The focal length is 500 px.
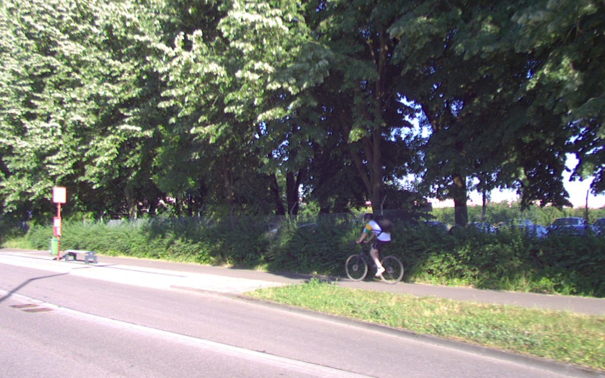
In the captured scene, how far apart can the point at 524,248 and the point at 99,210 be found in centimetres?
2706

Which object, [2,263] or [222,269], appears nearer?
[222,269]

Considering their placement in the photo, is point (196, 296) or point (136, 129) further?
point (136, 129)

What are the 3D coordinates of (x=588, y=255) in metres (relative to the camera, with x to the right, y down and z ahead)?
(6.02, 1.35, 10.25)

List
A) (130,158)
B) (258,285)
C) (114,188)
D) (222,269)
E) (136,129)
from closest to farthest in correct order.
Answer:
(258,285)
(222,269)
(136,129)
(130,158)
(114,188)

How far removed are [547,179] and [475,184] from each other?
13.7ft

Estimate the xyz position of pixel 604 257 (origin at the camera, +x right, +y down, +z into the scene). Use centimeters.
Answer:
(618, 136, 997)

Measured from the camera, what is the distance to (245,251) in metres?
17.5

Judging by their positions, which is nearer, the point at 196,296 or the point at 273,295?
the point at 273,295

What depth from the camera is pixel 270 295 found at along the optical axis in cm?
1017

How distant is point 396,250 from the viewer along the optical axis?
11.9 metres

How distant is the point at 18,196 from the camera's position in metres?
28.9

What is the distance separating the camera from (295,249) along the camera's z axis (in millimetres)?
15839

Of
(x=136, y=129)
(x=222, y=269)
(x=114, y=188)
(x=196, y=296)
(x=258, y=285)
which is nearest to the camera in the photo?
(x=196, y=296)

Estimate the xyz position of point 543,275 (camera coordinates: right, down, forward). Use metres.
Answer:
(5.36, 1.87, 10.82)

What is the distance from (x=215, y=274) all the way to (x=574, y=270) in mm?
9587

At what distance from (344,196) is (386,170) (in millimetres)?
1989

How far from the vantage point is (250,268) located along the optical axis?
55.8 feet

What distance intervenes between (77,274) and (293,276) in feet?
23.2

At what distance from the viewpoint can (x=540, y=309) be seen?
8.12m

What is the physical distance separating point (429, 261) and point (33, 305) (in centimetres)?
942

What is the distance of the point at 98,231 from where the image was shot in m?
24.9

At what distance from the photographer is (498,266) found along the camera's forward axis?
37.7 ft
